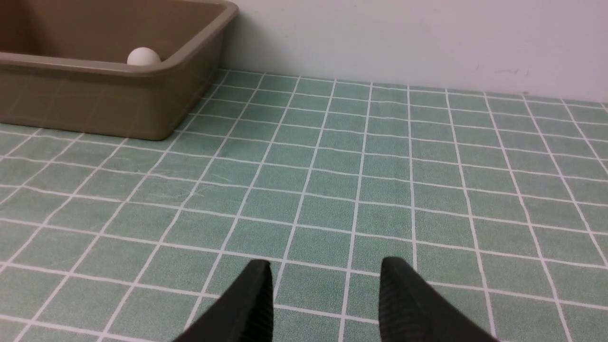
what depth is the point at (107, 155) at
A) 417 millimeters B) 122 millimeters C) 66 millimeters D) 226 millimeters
A)
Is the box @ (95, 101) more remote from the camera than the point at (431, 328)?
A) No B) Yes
B)
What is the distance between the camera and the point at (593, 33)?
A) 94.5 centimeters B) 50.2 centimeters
B)
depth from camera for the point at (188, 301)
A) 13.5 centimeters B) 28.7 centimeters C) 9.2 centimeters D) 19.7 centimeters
B)
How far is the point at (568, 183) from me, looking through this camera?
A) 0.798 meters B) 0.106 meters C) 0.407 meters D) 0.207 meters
C)
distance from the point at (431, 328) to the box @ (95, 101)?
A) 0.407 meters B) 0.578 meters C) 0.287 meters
A)
